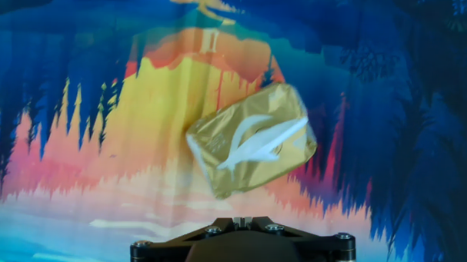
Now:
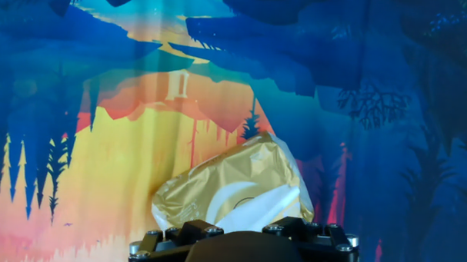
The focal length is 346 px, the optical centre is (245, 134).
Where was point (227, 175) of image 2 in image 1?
[249, 109]
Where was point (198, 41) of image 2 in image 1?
[227, 5]
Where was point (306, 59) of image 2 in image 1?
[314, 23]
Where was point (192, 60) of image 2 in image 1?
[221, 22]
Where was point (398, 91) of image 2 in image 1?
[388, 51]
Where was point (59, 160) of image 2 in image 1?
[109, 101]
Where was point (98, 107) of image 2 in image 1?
[144, 58]
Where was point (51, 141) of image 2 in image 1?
[103, 85]
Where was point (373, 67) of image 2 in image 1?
[369, 32]
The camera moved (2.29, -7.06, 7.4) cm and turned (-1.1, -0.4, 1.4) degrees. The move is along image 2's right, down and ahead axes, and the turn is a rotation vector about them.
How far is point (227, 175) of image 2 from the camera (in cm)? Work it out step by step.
Match in image 1: (249, 109)
Lens distortion: small
Corrected for the turn = (249, 109) rotated by (1.1, 0.4, -1.4) degrees = (251, 102)
Disparity in y = 102 - 175 = -73 px
Pixels from centre = 102 - 134 = -32 px
Depth = (focal length * move down - pixels from centre * move ahead) / disparity = (346 * (-7.06) - (-32) * 7.4) / (-73) = (-2442.76 - (-236.8)) / (-73) = -2205.96 / (-73) = 30.2 cm
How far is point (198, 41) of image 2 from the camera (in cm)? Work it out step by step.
Match in image 1: (227, 5)
Lens distortion: small
Corrected for the turn = (227, 5) rotated by (1.1, 0.4, -1.4) degrees = (226, -2)
Disparity in y = -2 - 41 = -43 px
Pixels from centre = -2 - 134 = -136 px
Depth = (focal length * move down - pixels from centre * move ahead) / disparity = (346 * (-7.06) - (-136) * 7.4) / (-43) = (-2442.76 - (-1006.4)) / (-43) = -1436.36 / (-43) = 33.4 cm
